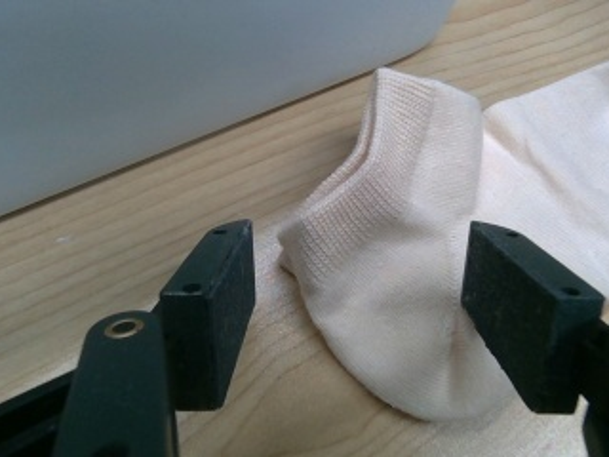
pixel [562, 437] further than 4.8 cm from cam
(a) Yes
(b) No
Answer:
a
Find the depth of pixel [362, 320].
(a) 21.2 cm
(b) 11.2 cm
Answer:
b
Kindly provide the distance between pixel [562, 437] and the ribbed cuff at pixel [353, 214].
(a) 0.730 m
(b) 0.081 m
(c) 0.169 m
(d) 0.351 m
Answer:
b
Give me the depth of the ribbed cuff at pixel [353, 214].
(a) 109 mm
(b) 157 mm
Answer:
a
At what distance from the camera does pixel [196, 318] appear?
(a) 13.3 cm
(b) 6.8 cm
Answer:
b
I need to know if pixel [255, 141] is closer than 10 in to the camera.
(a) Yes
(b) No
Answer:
a
